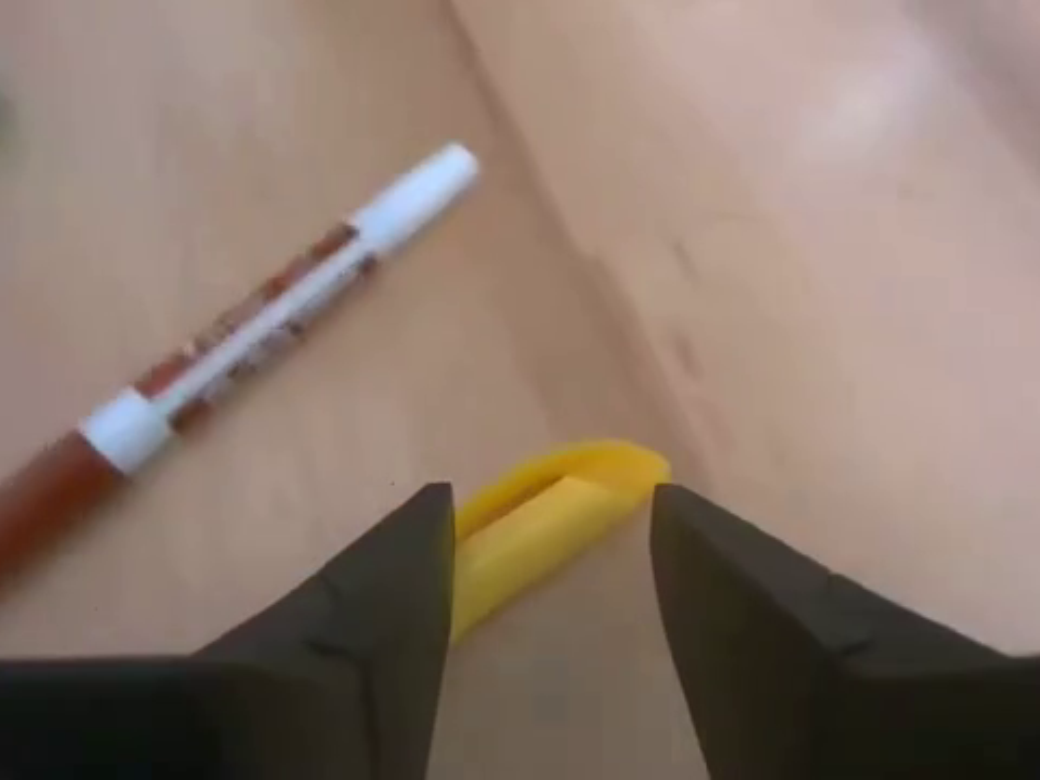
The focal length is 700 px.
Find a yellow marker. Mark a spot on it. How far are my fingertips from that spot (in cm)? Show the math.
Where the fingertips would meet: pixel (560, 513), depth ≈ 10.9 cm
Yellow marker: pixel (538, 516), depth ≈ 11.3 cm
Forward = object depth − fingertip depth = 11.3 − 10.9 = 0.4 cm
Right of the fingertips ≈ -0.3 cm
Down from the fingertips ≈ 0.1 cm
Straight-line distance = √(forward² + right² + down²) = √(0.4² + (-0.3)² + 0.1²) = 0.5 cm
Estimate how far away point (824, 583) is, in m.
0.073
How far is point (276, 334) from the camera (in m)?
0.130
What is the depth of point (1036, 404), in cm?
13.7
